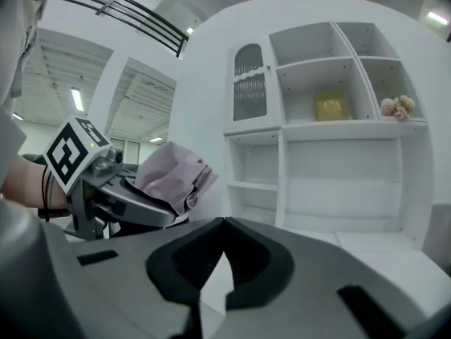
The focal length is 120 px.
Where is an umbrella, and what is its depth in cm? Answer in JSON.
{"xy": [173, 177], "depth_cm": 13.5}
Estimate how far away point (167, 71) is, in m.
1.414
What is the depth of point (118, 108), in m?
2.440
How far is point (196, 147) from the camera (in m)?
1.140
